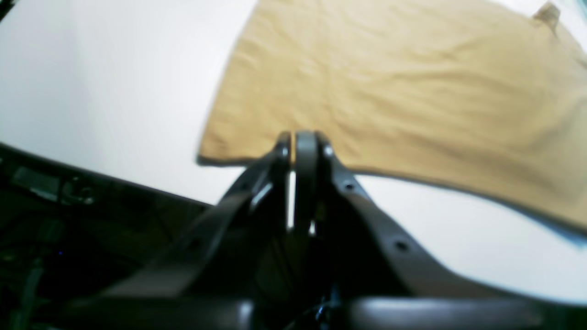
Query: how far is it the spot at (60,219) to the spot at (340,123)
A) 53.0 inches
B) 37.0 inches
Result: B
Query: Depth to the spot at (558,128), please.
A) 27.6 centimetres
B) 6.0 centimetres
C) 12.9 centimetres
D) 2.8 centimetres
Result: A
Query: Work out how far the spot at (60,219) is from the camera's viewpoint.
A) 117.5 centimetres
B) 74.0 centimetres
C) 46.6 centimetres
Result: B
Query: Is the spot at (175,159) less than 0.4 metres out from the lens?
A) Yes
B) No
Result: A
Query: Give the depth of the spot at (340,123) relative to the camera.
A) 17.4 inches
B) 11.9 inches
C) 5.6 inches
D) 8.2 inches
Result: D
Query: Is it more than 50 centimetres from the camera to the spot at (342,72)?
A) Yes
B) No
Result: B
